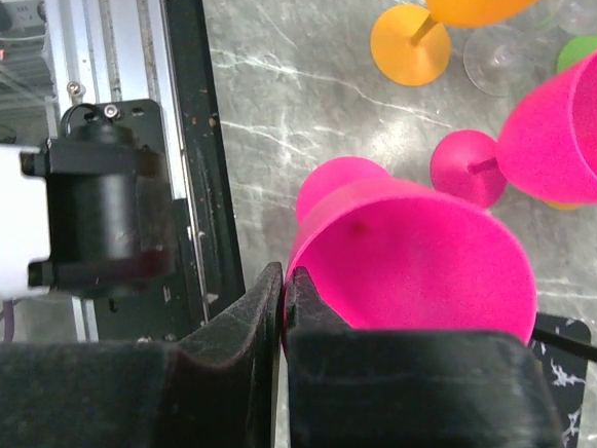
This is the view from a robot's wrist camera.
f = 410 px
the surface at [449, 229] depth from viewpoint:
6.4 inches
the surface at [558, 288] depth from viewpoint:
14.5 inches
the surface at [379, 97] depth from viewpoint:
13.9 inches
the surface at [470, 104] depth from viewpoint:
14.3 inches
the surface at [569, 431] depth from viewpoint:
13.5 inches
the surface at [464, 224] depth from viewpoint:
6.0 inches
